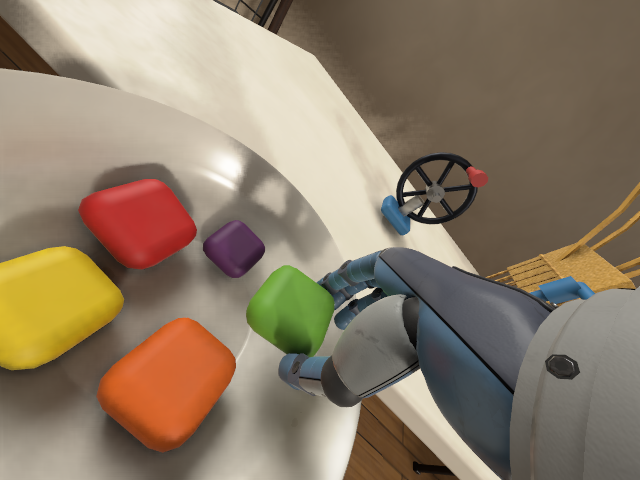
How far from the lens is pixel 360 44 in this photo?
1.707 meters

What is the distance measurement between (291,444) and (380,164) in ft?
2.867

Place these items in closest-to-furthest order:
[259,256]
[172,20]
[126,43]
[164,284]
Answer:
[164,284] < [259,256] < [126,43] < [172,20]

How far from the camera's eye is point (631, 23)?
1.274 metres

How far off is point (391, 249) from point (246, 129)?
12.44 inches

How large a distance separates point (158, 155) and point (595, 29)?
239.9 cm

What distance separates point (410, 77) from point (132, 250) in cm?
215.4

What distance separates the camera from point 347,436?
0.134 m

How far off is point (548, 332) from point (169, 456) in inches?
6.59

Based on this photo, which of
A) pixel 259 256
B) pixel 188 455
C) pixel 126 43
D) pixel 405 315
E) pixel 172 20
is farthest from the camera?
pixel 172 20

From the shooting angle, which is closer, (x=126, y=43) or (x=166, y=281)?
(x=166, y=281)

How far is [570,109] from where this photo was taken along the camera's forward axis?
1.512m

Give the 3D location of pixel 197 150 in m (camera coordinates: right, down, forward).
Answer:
(-0.101, -0.074, 0.186)

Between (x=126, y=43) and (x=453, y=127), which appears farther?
(x=453, y=127)

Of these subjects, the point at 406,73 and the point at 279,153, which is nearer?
the point at 279,153

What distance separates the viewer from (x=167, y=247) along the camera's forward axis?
0.145 metres

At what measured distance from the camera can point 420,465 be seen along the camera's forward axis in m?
1.244

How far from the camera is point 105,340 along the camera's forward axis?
0.406ft

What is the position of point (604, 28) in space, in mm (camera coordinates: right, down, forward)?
(1660, -1234, 1312)

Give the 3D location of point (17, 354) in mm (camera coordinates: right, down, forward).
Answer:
(-115, 44, 86)

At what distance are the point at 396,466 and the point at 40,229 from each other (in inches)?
66.83

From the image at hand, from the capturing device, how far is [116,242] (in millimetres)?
127

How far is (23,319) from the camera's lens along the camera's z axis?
0.088 m
